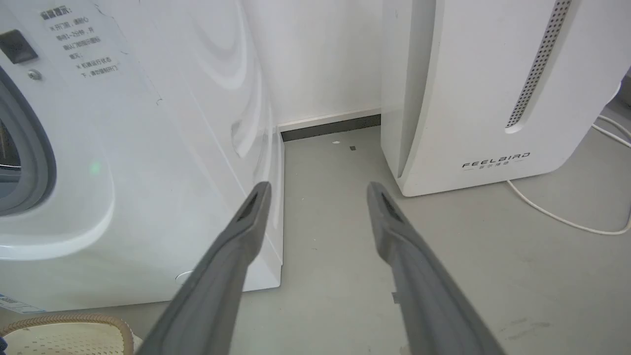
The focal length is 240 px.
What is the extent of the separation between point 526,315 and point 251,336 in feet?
1.56

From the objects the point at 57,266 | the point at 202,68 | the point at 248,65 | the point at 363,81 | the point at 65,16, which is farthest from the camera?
the point at 363,81

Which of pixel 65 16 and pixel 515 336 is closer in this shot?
pixel 65 16

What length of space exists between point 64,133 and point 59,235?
210mm

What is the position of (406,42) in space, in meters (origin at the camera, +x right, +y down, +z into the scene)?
(0.145, -0.210, 0.379)

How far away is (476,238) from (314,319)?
1.198ft

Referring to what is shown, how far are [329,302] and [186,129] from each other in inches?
15.67

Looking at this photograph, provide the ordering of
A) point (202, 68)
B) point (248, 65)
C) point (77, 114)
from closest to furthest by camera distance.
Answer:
point (77, 114), point (202, 68), point (248, 65)

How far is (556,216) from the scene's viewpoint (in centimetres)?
49.6

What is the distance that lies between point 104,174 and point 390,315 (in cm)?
47.6

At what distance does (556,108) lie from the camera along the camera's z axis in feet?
1.36

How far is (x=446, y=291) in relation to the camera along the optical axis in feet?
0.22

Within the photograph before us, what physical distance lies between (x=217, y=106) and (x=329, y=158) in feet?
1.59

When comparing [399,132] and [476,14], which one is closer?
[476,14]

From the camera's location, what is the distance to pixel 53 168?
0.26m

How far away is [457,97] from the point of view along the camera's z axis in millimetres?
386

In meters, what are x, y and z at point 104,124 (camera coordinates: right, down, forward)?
(-0.182, -0.045, 0.204)

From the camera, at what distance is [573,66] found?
357 millimetres

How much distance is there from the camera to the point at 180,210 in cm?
28.8

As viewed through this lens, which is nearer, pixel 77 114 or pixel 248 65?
pixel 77 114

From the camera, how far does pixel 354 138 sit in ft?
2.67

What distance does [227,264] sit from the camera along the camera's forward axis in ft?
0.23

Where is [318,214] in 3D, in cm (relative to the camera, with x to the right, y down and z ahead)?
(1.0, 9.8, 61.2)
